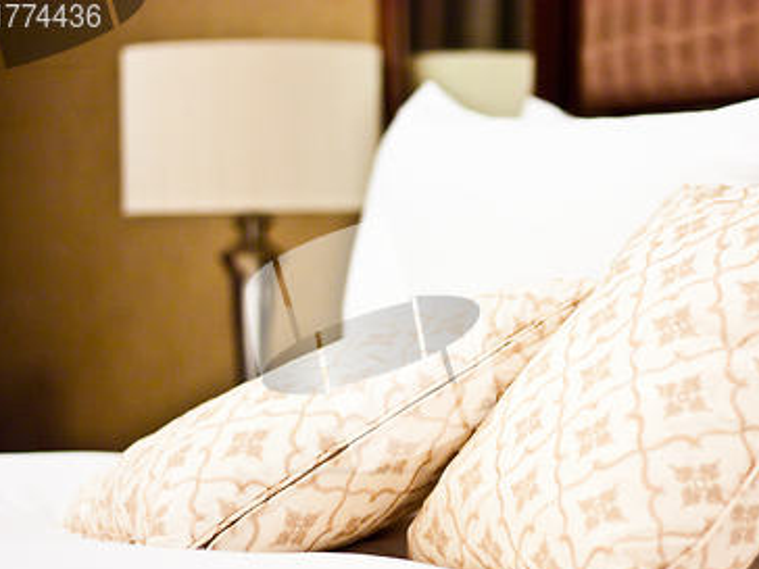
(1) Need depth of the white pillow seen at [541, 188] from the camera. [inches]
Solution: 52.8 inches
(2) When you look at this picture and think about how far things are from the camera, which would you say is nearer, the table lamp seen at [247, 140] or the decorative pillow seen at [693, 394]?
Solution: The decorative pillow
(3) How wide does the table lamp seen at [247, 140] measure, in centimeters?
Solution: 35.7 centimeters
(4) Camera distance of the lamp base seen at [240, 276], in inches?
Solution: 75.0 inches
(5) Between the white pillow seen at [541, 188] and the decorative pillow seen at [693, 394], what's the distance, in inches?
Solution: 17.8 inches
